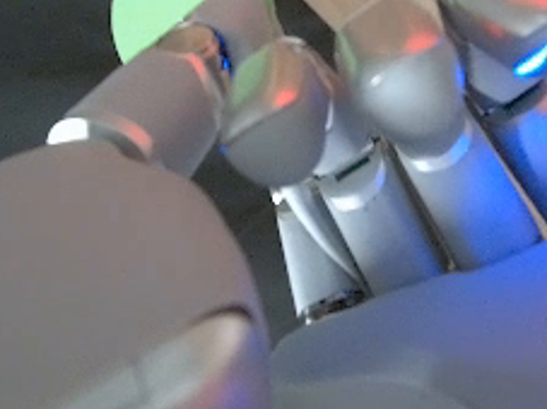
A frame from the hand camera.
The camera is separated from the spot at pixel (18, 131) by 59.2 centimetres.
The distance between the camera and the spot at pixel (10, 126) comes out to 59.3 centimetres.
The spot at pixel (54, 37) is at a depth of 61.0 centimetres.
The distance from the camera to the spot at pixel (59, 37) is 61.0 centimetres.
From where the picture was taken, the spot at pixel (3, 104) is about 59.8 centimetres away.
